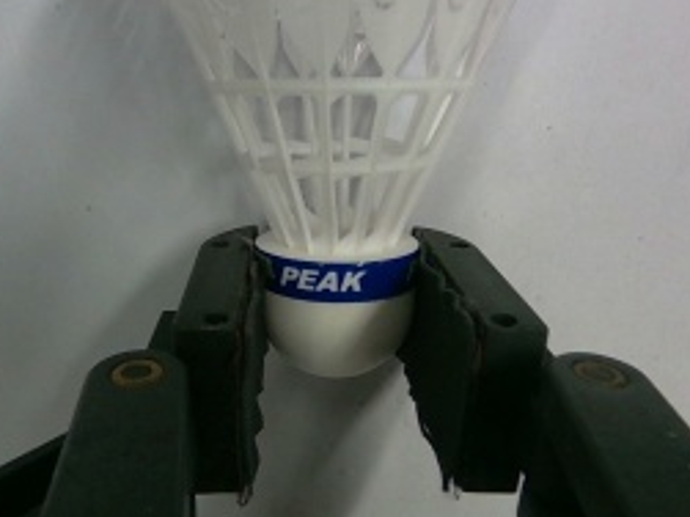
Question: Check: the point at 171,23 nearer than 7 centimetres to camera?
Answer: No

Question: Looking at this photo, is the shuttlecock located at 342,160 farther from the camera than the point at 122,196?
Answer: No

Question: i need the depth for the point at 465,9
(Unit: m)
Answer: That's 0.066 metres.

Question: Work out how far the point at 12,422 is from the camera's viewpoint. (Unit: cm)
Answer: 10.4 centimetres from the camera.

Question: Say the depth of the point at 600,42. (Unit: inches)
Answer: That's 4.8 inches.

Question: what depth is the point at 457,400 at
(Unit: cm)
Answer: Around 7.4 centimetres.

